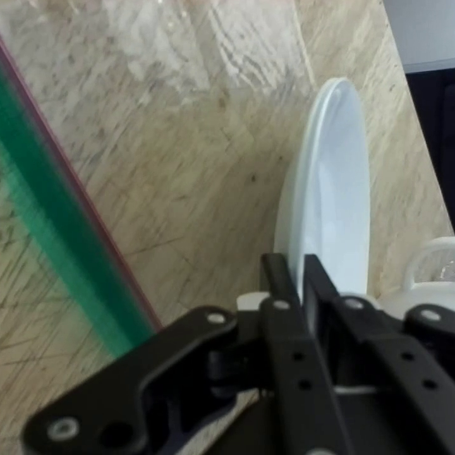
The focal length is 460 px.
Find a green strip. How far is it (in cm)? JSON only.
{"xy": [46, 177], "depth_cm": 15.3}
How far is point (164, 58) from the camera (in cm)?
18.3
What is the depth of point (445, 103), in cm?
228.6
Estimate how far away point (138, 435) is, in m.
0.085
